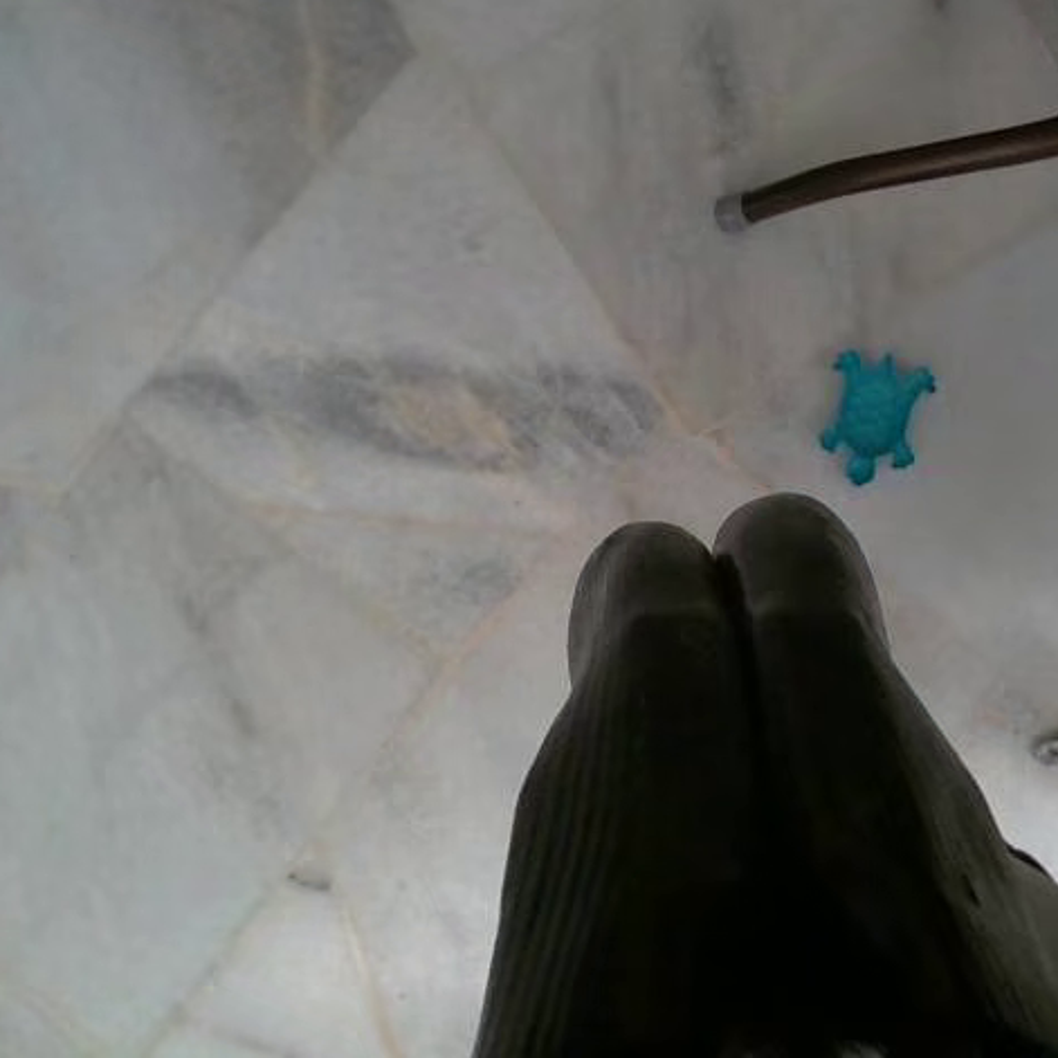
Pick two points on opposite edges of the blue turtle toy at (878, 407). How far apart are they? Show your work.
Real span ≈ 8.9 cm
Edge pixels: (865, 481), (888, 355)
Span in pixels = √((888 - 865)² + (481 - 355)²) = 128 px
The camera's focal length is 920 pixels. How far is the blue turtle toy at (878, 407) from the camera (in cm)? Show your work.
Depth = focal length × real span / span in pixels = 920 × 8.9 / 128 = 64.0 cm
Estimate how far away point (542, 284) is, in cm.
67.2
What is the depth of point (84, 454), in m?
0.696
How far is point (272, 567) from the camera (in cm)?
67.9
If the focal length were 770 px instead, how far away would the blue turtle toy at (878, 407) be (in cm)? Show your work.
Depth = focal length × real span / span in pixels = 770 × 8.9 / 128 = 53.5 cm
